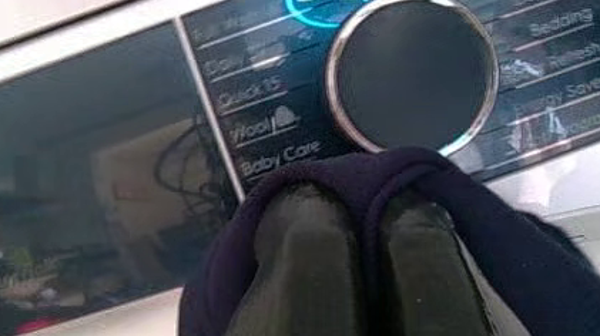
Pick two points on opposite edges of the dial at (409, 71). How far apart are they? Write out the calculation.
Actual size ≈ 5.6 cm
Edges: (327, 67), (498, 76)
Apparent size = √((498 − 327)² + (76 − 67)²) = 171 px
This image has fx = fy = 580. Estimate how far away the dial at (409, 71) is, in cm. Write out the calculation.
Depth = focal length × actual size / apparent size = 580 × 5.6 / 171 = 19.0 cm
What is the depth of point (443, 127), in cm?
19.0
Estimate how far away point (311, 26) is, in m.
0.19
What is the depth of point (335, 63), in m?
0.18
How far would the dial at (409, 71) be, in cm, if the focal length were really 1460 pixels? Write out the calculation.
Depth = focal length × actual size / apparent size = 1460 × 5.6 / 171 = 47.8 cm
